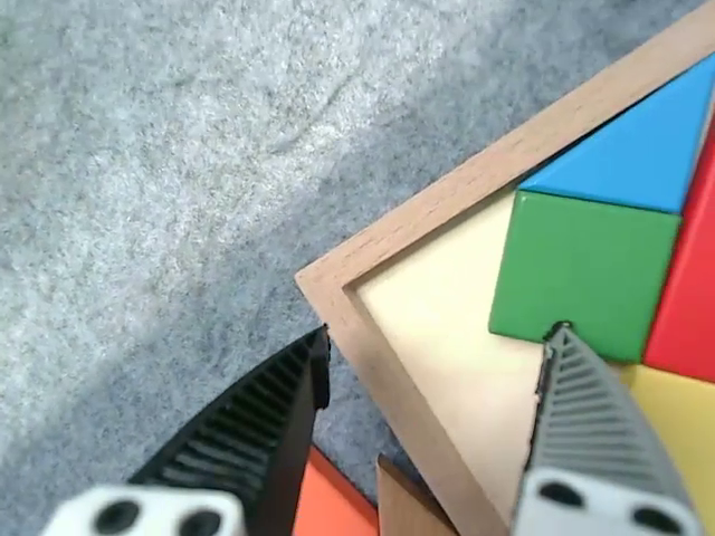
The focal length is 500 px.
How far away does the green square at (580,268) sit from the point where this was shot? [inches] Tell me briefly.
The camera sees the green square at (580,268) at a depth of 4.6 in.
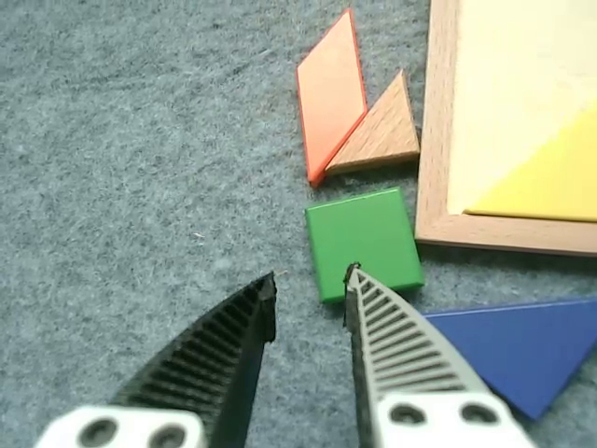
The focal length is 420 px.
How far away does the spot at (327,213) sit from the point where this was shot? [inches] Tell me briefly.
The camera sees the spot at (327,213) at a depth of 5.9 in.
